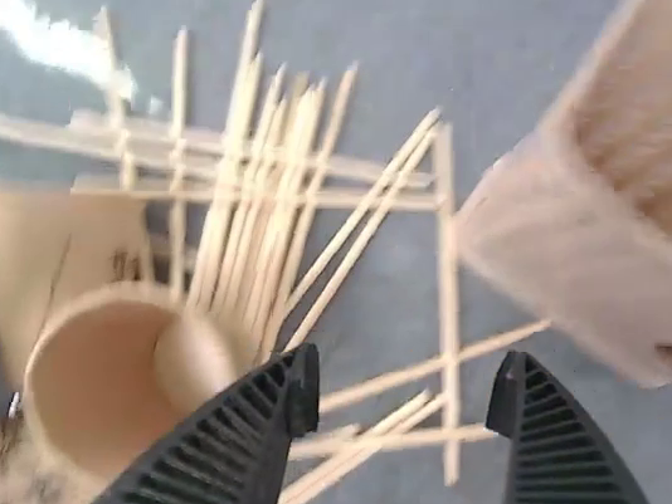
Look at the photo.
Identify whichever of the point at 156,420 and the point at 127,50 lies farther from the camera.
The point at 127,50
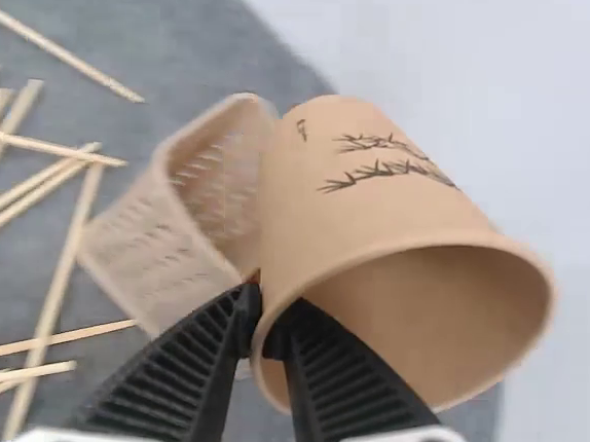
Identify whichever of the point at 484,372 and the point at 544,196 lies farther from the camera.
The point at 544,196
